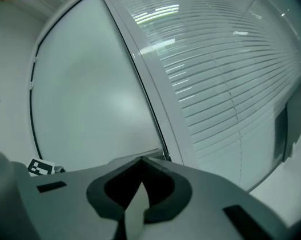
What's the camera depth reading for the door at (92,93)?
Somewhere near 21.3cm.
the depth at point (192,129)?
Its depth is about 18.3cm.
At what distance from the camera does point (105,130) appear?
The depth is 21.7cm.
